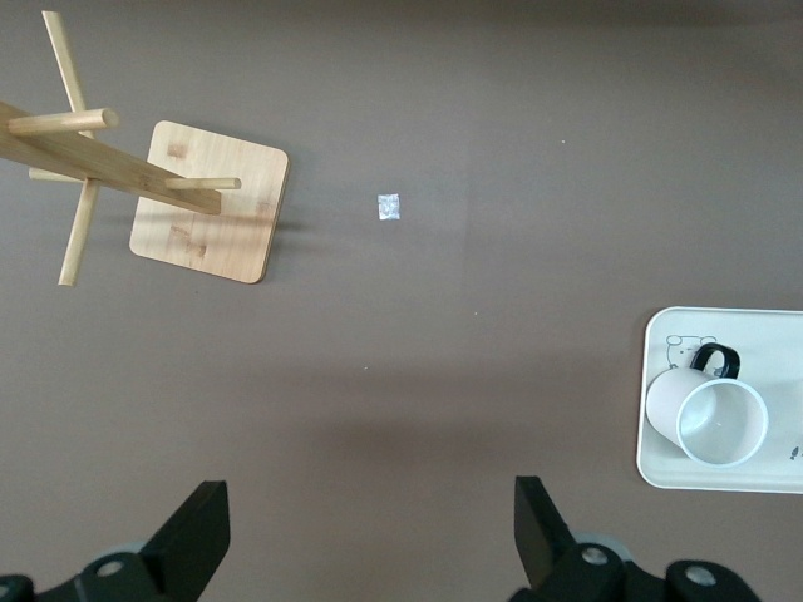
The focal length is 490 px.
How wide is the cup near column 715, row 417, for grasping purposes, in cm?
About 10 cm
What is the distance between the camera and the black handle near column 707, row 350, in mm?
About 550 mm
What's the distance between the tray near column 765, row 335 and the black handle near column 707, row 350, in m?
About 0.09 m
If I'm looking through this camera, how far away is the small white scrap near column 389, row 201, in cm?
About 57 cm
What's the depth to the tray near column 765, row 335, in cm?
About 57 cm
